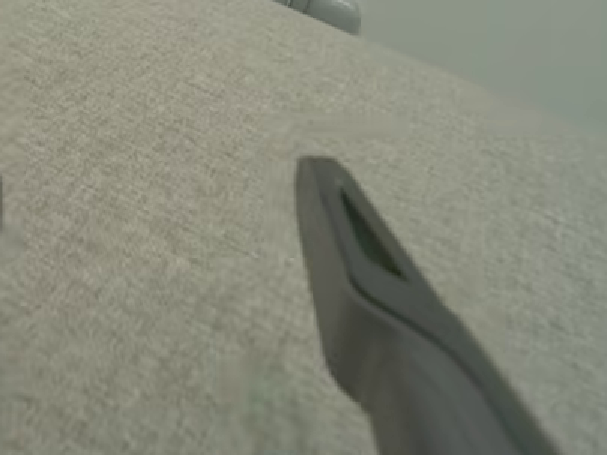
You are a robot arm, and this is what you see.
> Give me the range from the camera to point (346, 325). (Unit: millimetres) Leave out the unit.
90
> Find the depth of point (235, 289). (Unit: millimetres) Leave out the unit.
137
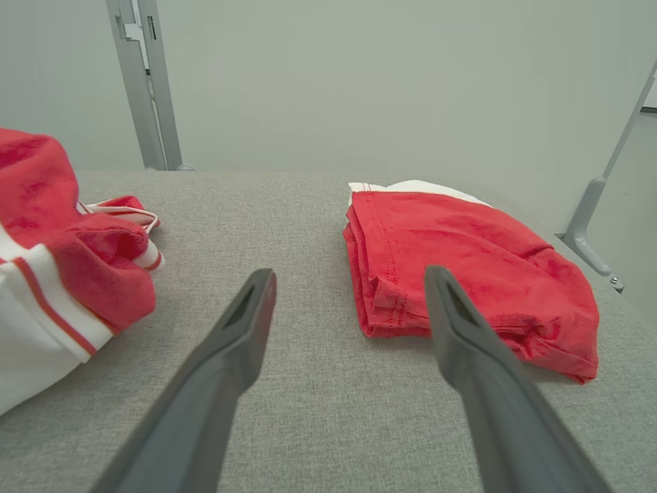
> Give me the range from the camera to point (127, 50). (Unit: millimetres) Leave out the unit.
642
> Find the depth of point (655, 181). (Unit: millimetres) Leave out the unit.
2226
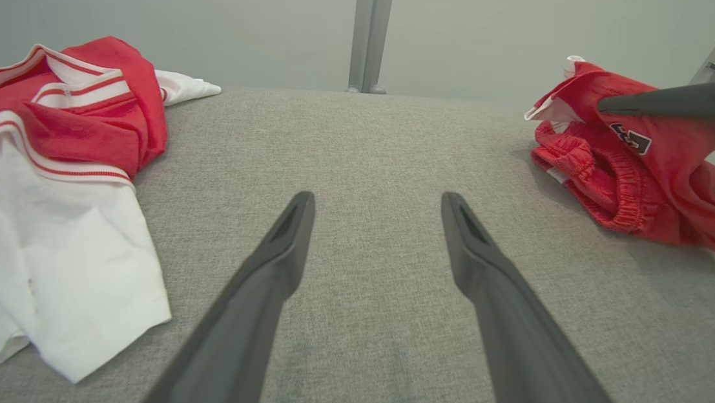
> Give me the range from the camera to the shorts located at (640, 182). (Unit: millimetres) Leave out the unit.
219
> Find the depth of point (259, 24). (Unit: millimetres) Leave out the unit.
588
